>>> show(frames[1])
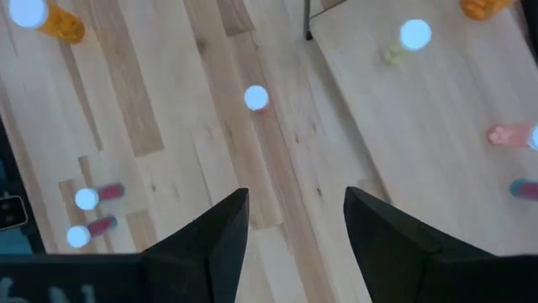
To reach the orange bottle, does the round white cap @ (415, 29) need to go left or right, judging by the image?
left
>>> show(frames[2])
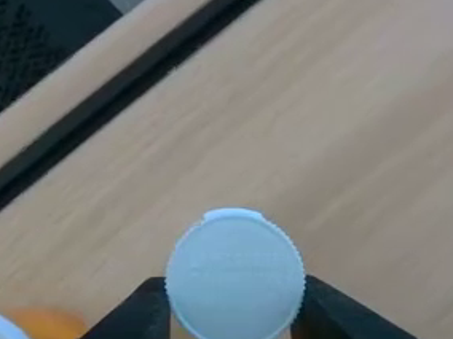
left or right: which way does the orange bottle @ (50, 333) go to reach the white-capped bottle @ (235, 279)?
right
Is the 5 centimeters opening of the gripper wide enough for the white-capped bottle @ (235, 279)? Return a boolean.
true
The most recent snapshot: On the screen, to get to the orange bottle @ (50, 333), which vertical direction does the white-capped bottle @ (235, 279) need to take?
down
